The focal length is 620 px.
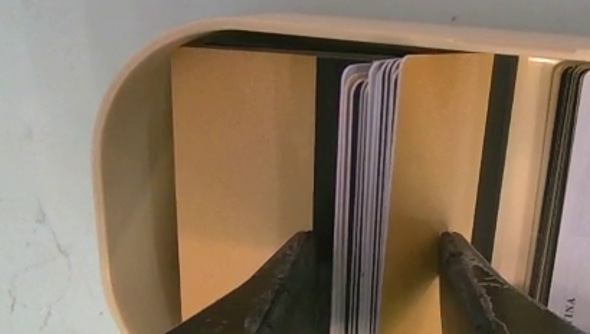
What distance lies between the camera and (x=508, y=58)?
0.480ft

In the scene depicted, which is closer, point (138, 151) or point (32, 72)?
point (138, 151)

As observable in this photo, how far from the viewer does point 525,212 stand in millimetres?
157

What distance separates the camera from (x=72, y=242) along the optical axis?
0.21 metres

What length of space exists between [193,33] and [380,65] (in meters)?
0.05

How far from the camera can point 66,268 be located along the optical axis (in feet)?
0.72

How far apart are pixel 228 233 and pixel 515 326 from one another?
82mm

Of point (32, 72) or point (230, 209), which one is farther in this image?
point (32, 72)

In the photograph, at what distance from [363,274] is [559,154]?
0.193ft

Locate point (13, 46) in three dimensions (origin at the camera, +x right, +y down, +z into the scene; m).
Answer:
(-0.083, -0.036, 0.199)

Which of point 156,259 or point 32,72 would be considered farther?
point 32,72

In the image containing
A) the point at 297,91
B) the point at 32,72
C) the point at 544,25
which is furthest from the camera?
the point at 32,72

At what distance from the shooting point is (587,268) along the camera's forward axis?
0.500ft

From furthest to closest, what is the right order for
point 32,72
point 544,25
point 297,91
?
point 32,72 → point 544,25 → point 297,91

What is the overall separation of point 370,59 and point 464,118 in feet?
0.10

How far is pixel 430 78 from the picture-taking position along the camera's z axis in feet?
0.42

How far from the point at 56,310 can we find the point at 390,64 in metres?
0.16

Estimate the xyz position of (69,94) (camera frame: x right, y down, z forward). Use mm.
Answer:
(-67, -22, 198)

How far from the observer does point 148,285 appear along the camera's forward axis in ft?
0.56

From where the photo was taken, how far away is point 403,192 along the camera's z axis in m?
0.13

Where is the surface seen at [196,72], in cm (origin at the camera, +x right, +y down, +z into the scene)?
(-2.1, -2.1, 14.3)

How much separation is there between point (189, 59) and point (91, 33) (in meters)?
0.06

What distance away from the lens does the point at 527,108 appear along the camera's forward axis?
14.8 cm
